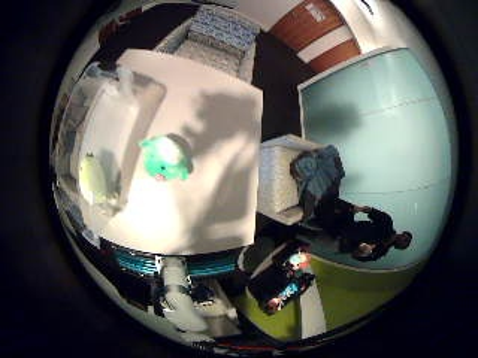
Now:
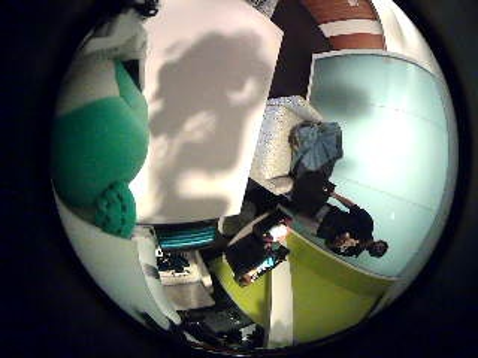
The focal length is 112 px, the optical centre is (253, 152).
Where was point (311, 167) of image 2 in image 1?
[317, 192]
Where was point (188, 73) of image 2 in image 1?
[203, 150]
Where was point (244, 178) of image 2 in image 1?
[252, 215]
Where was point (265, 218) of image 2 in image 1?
[282, 249]
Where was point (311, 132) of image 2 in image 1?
[308, 161]
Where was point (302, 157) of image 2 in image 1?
[306, 185]
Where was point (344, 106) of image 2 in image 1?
[336, 125]
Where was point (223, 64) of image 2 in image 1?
[224, 139]
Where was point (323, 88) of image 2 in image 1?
[313, 115]
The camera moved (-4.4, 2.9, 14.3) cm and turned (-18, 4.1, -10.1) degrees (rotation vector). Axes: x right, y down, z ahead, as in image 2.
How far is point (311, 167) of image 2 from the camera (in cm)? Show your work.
Same point in image 1: (317, 192)
Lens distortion: too large to triangulate
Estimated depth ≈ 110.8 cm
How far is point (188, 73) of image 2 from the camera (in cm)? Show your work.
Same point in image 1: (203, 150)
Lens distortion: too large to triangulate
Estimated depth ≈ 20.6 cm
